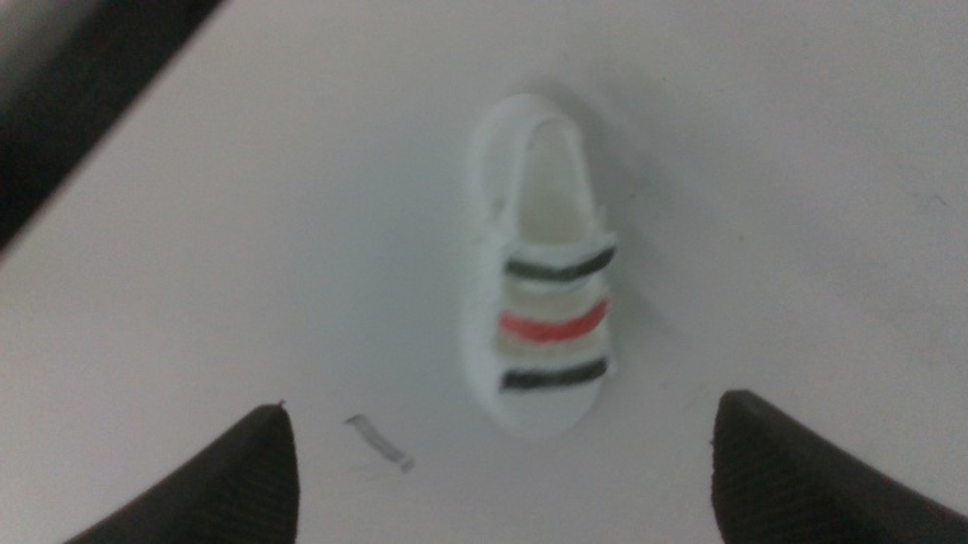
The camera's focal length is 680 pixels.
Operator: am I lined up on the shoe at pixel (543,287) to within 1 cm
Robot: no
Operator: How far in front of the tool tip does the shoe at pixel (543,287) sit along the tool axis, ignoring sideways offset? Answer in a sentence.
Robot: To be level with the shoe at pixel (543,287), the gripper must still advance 11.3 cm.
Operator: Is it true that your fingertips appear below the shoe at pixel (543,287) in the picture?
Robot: Yes.
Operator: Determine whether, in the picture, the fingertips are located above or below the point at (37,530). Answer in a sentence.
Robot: The fingertips appear above the point at (37,530) in the picture.
